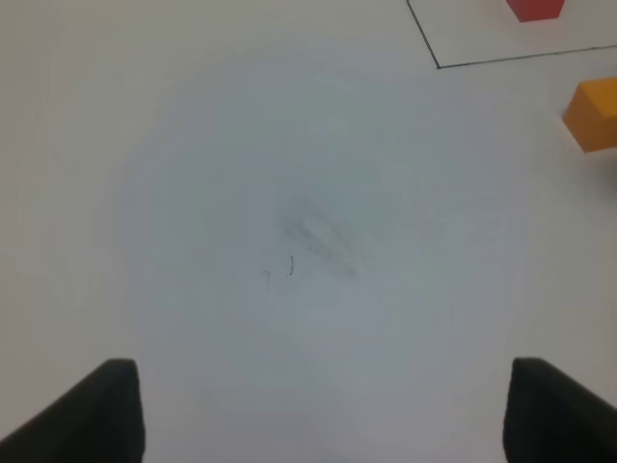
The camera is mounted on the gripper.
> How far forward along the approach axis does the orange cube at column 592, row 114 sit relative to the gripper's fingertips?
34.4 cm
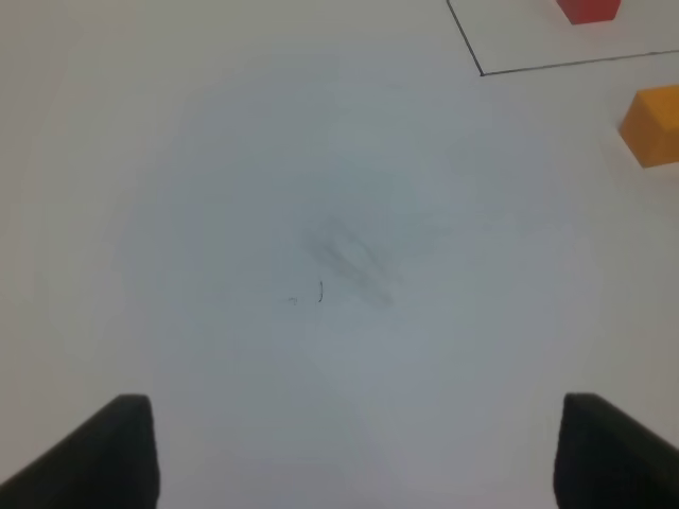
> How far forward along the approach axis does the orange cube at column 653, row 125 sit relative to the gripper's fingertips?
34.4 cm
